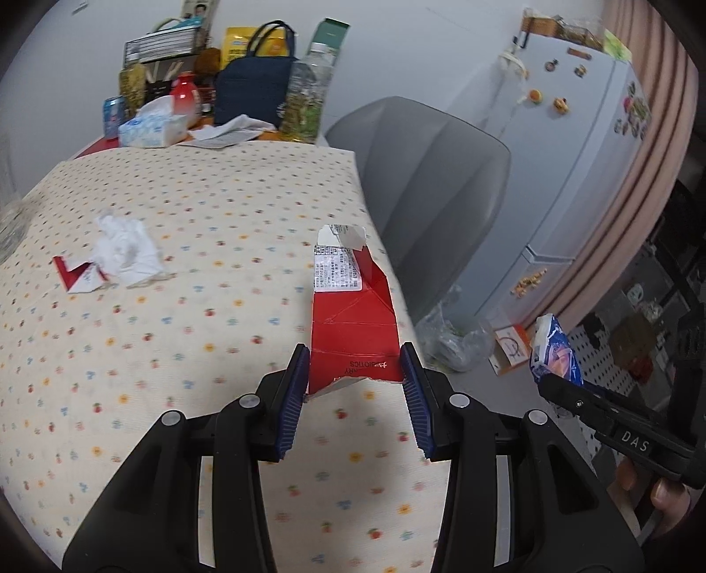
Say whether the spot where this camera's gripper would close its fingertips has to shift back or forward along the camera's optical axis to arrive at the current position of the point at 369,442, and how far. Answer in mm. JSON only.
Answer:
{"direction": "forward", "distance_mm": 27}

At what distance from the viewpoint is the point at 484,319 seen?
107.1cm

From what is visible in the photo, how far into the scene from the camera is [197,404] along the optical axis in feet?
0.468

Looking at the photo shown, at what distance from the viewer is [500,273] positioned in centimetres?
98.1

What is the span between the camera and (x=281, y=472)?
12.9 cm

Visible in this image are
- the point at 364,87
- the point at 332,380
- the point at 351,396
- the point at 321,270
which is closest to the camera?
the point at 332,380

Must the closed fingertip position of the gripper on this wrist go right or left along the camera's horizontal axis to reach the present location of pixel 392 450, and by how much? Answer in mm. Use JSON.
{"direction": "right", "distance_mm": 27}

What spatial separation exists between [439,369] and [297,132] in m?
1.007

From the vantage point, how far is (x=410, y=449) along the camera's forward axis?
15.9 cm

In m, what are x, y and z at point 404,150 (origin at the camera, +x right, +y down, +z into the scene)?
(0.129, -0.328, 0.607)

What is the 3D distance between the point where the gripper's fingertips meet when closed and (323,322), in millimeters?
23

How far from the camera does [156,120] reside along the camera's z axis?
347 mm

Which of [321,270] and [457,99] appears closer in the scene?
[321,270]

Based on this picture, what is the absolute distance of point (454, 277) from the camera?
1.709 ft

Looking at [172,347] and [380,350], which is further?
[172,347]

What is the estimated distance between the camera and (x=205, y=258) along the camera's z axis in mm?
232

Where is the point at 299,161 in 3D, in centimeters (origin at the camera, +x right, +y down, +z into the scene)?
(-9.3, -21.2, 43.5)

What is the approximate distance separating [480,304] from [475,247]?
0.707 metres

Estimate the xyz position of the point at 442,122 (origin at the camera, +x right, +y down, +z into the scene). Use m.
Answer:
(0.224, -0.397, 0.564)

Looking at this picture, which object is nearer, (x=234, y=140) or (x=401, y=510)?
(x=401, y=510)

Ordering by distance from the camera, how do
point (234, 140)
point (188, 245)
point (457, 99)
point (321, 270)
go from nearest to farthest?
point (321, 270) < point (188, 245) < point (234, 140) < point (457, 99)

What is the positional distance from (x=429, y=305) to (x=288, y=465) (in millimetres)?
480

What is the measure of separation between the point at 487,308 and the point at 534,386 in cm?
60.0

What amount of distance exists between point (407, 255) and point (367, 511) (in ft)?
1.880

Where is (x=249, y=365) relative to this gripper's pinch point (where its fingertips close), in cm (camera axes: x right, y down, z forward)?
(-7.2, 2.3, 4.4)

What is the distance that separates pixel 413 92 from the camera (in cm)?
83.5

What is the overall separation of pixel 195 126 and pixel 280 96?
22.6 centimetres
